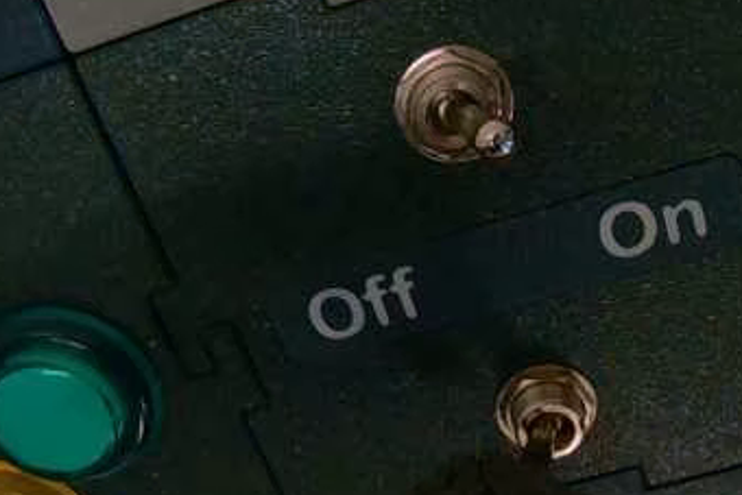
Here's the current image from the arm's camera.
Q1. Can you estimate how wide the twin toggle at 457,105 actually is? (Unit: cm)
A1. 1.7 cm

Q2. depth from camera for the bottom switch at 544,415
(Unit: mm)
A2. 155 mm

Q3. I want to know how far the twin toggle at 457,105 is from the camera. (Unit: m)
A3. 0.133 m

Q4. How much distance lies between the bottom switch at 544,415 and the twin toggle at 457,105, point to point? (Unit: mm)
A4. 53 mm

